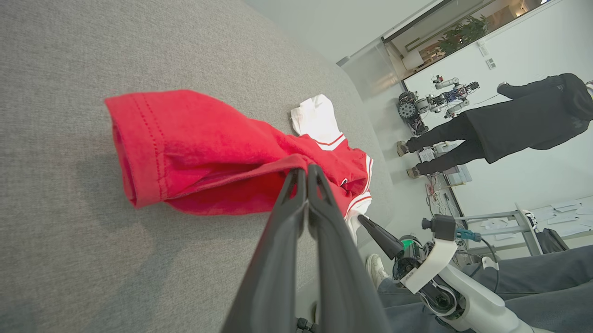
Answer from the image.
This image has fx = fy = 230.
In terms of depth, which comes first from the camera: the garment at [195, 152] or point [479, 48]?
garment at [195, 152]
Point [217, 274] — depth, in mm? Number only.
199
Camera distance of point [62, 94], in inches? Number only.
5.8
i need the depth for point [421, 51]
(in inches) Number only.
137.5
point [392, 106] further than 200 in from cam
No
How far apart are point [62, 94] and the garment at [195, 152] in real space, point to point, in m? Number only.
0.117
